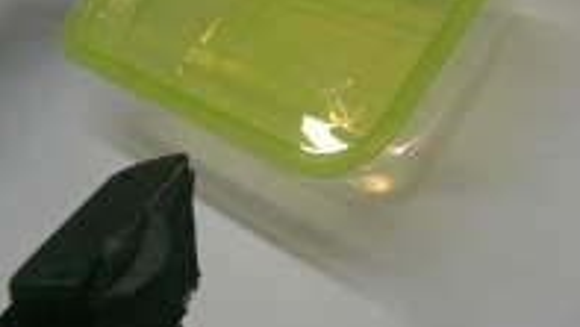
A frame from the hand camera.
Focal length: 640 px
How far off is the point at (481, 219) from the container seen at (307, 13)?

Approximately 11.7 cm.

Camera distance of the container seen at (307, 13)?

Approximately 26.2 cm.

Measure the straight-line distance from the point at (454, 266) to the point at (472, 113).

Approximately 5.4 cm.

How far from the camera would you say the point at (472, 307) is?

Approximately 18.1 cm.

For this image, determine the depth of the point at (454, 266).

Approximately 18.9 cm.

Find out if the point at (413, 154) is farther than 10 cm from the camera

Yep.

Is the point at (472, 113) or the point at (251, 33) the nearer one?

The point at (472, 113).

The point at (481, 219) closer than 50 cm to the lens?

Yep.

